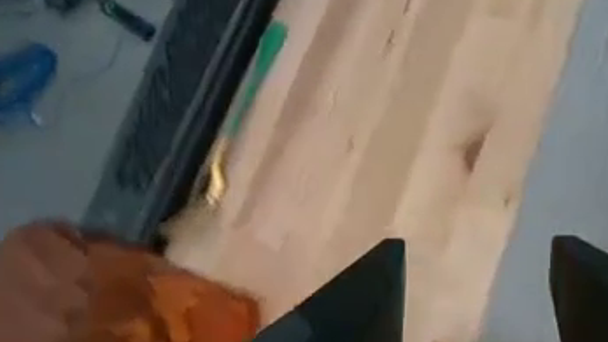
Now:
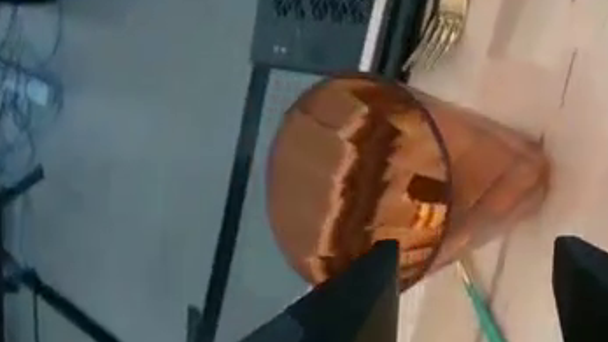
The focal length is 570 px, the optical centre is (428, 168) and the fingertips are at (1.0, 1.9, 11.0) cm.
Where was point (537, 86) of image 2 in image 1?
[261, 261]
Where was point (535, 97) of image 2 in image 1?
[257, 270]
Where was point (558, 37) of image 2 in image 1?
[280, 223]
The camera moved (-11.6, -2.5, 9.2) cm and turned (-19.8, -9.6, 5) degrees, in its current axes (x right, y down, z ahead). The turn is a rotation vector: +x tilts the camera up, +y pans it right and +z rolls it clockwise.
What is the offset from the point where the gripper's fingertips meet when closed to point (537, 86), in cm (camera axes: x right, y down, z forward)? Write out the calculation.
In image 1: (261, 261)
Lens distortion: small
With the camera's turn undone = (261, 261) rotated by (19.8, 9.6, -5) degrees = (361, 72)
Parallax in x = 361 - 537 = -176 px
Pixels from centre = 361 - 428 = -67 px
Depth = (focal length · move right - pixels from centre · move ahead) / parallax = (570 · (-11.6) - (-67) · 9.2) / (-176) = (-6612 - (-616.4)) / (-176) = -5995.6 / (-176) = 34.1 cm
Right of the camera = (x - centre x) · depth / focal length = (537 - 428) · 34.1 / 570 = 6.5 cm
Down from the camera = (y - centre y) · depth / focal length = (86 - 168) · 34.1 / 570 = -4.9 cm
Offset = (right, down, depth) - fingertips = (6.5, -4.9, 34.1) - (1.0, 1.9, 11.0) = (5.5, -6.8, 23.1) cm
Is that point where the fingertips would close? no
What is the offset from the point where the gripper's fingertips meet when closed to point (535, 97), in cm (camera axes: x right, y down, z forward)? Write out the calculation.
In image 1: (257, 270)
Lens distortion: small
With the camera's turn undone = (257, 270) rotated by (19.8, 9.6, -5) degrees = (359, 81)
Parallax in x = 359 - 535 = -176 px
Pixels from centre = 359 - 428 = -69 px
Depth = (focal length · move right - pixels from centre · move ahead) / parallax = (570 · (-11.6) - (-69) · 9.2) / (-176) = (-6612 - (-634.8)) / (-176) = -5977.2 / (-176) = 34.0 cm
Right of the camera = (x - centre x) · depth / focal length = (535 - 428) · 34.0 / 570 = 6.4 cm
Down from the camera = (y - centre y) · depth / focal length = (97 - 168) · 34.0 / 570 = -4.2 cm
Offset = (right, down, depth) - fingertips = (6.4, -4.2, 34.0) - (1.0, 1.9, 11.0) = (5.4, -6.1, 23.0) cm
Is that point where the fingertips would close? no
